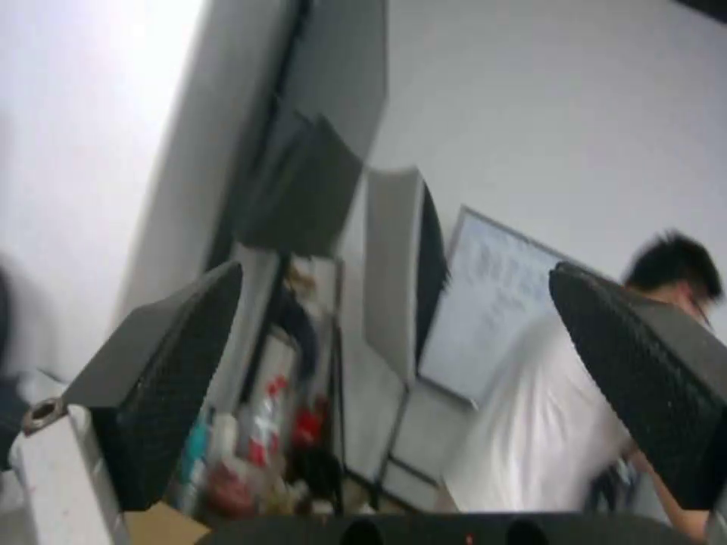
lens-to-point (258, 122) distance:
67 centimeters
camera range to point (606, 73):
244 centimeters
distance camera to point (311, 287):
263 centimeters
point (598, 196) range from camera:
244 centimeters
